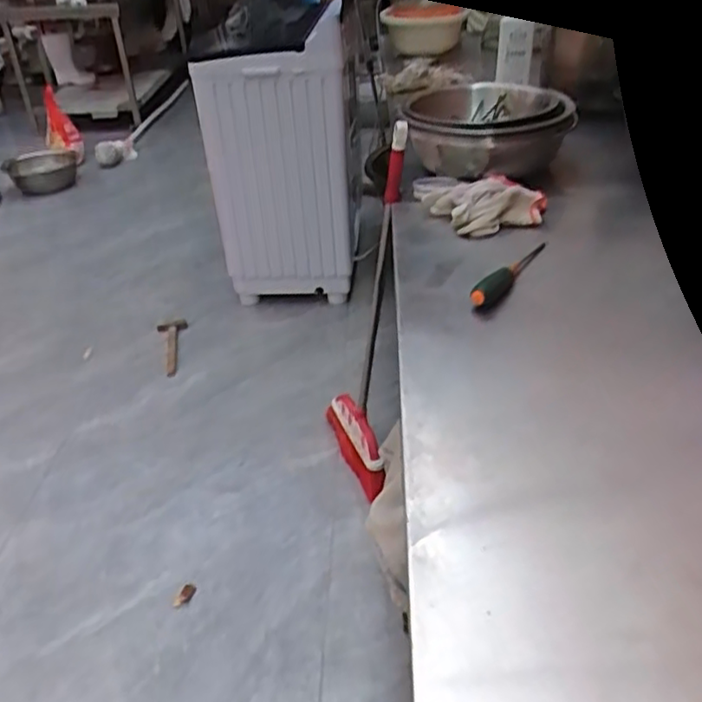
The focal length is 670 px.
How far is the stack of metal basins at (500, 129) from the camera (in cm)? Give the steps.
Opposite edges: (403, 115), (577, 115)
Real size across the line of sight ≈ 35.1 cm
Size in pixels = 577 − 403 = 174 px
Distance = focal length × real size ÷ size in pixels = 670 × 35.1 ÷ 174 = 135.2 cm
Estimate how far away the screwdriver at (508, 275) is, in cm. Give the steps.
Opposite edges: (543, 242), (475, 310)
Real size across the line of sight ≈ 14.0 cm
Size in pixels = √((543 − 475)² + (310 − 242)²) = 96 px
Distance = focal length × real size ÷ size in pixels = 670 × 14.0 ÷ 96 = 97.7 cm
